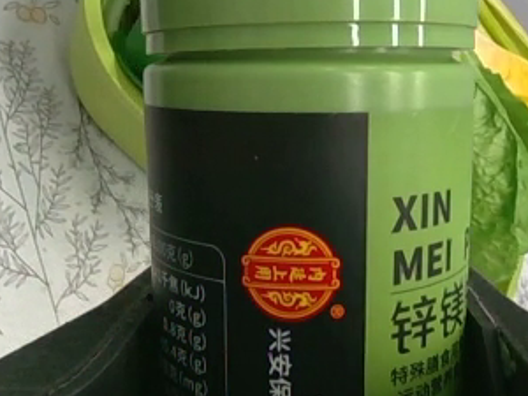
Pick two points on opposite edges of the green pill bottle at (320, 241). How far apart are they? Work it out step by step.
Actual size ≈ 4.4 cm
Edges: (152, 241), (467, 241)
Size in the image = 467 − 152 = 315 px
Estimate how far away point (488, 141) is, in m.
0.35
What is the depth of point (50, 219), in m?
0.36
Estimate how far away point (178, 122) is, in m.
0.09
